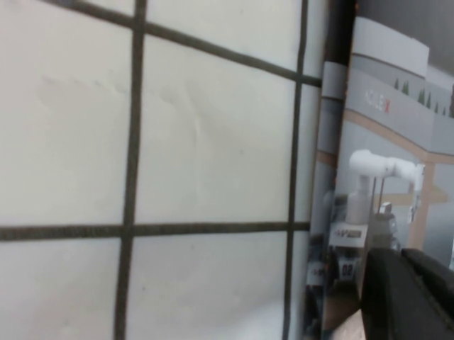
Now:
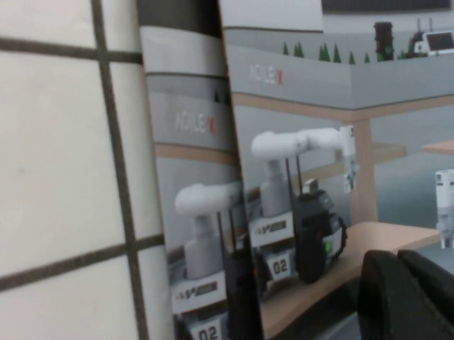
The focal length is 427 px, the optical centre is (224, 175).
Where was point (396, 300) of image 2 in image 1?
on the gripper
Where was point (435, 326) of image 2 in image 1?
on the gripper
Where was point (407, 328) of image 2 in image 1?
on the gripper
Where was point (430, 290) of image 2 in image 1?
on the gripper
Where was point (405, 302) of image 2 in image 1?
on the gripper
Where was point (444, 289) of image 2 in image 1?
on the gripper
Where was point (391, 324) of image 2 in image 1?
on the gripper
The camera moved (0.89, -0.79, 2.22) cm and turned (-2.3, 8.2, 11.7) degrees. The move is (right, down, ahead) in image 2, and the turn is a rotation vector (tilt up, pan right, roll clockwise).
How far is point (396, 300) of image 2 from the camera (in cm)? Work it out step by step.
Match in image 1: it moves with the camera, so can't triangulate
Depth by eye ≈ 8.5 cm
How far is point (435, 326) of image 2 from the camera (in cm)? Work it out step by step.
Match in image 1: it moves with the camera, so can't triangulate
Depth by eye ≈ 7.6 cm
